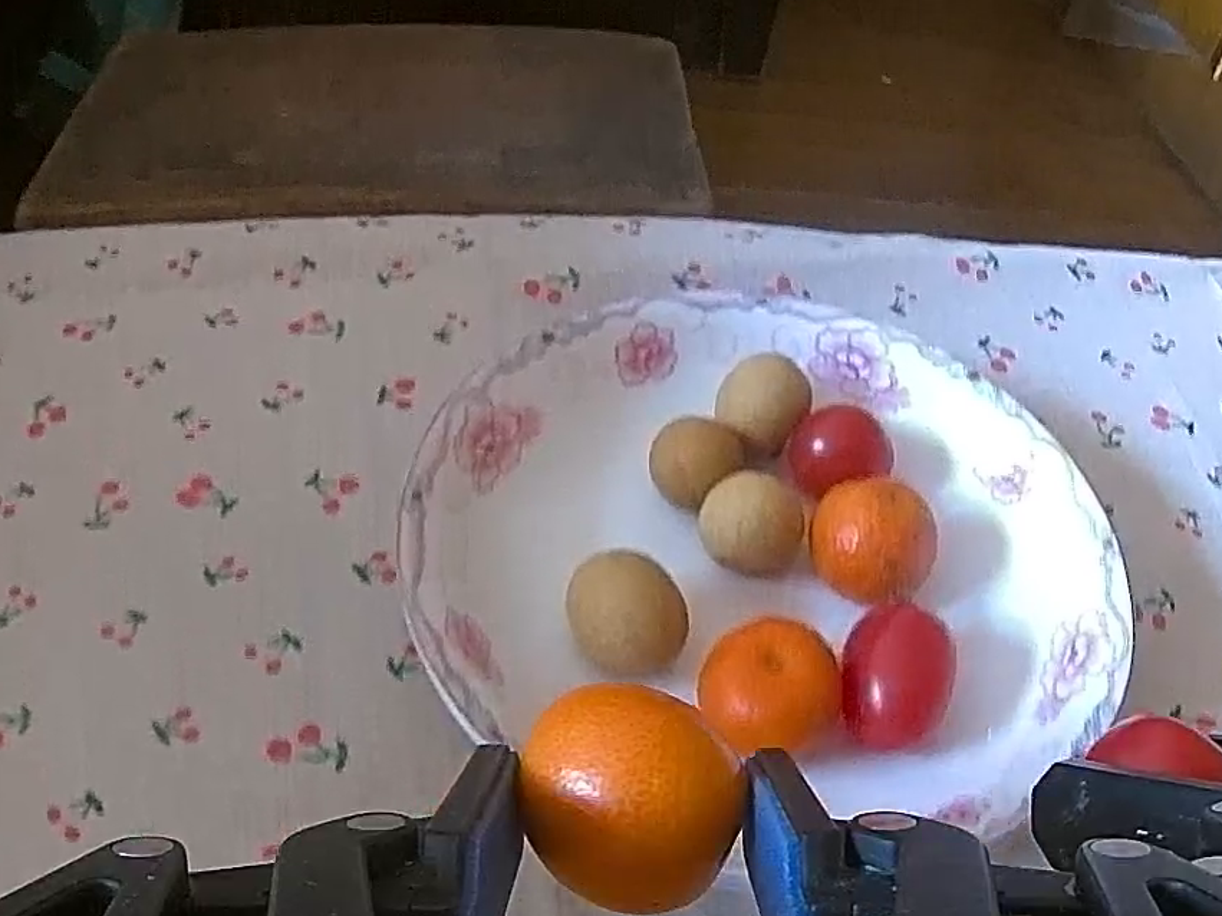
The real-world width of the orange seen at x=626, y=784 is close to 3 centimeters.
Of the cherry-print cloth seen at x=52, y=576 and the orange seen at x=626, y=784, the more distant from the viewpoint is the cherry-print cloth.
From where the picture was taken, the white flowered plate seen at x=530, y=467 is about 29 centimeters away.
